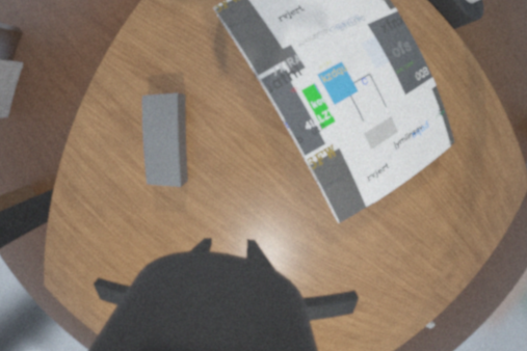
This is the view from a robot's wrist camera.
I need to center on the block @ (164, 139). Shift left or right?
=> Left.
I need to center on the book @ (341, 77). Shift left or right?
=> Right.
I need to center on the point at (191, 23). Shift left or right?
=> Left.
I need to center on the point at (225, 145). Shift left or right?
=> Left.
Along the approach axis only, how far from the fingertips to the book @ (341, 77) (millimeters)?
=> 71 mm.
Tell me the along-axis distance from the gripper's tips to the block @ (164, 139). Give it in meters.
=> 0.086 m.
